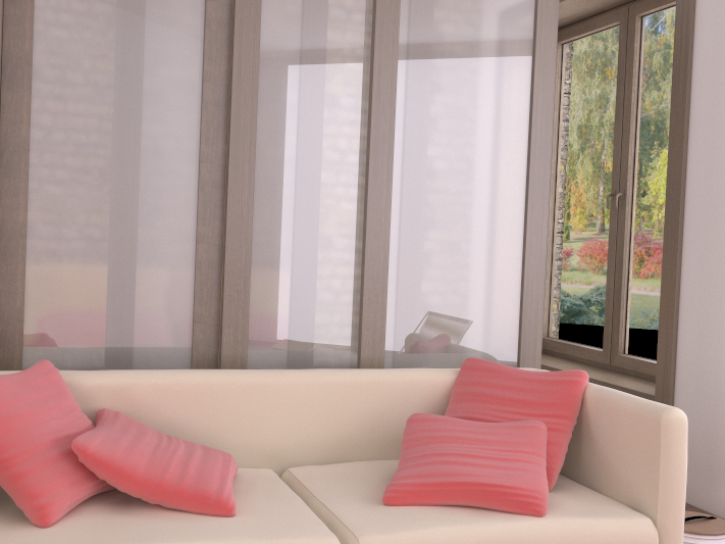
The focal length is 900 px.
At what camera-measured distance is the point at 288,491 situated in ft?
9.31

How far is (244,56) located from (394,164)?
0.70m

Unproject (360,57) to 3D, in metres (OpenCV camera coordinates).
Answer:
(-0.01, -0.83, 3.51)

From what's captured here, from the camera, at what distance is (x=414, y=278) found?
11.8 ft

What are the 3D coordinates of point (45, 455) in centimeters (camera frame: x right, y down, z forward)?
(-88, 51, 248)

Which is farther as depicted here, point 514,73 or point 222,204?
point 514,73

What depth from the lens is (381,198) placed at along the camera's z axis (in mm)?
3508

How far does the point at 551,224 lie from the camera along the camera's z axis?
6.38m

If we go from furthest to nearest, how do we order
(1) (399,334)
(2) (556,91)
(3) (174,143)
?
(2) (556,91)
(1) (399,334)
(3) (174,143)

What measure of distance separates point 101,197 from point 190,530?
54.2 inches

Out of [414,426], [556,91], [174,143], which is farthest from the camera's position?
[556,91]

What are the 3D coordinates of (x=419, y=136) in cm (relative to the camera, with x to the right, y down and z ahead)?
(22, -53, 356)

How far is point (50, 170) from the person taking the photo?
10.5ft

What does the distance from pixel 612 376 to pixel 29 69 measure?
3.74 m

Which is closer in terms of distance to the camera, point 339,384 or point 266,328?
point 339,384

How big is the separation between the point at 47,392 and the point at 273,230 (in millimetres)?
1078

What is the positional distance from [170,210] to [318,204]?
0.56 meters

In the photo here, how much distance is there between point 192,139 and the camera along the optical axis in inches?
132

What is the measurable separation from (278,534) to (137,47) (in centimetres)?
184

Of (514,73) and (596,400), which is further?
(514,73)

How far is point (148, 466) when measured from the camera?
2.56 metres

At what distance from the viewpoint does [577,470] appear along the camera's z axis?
3180 millimetres

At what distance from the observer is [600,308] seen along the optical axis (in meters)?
5.80
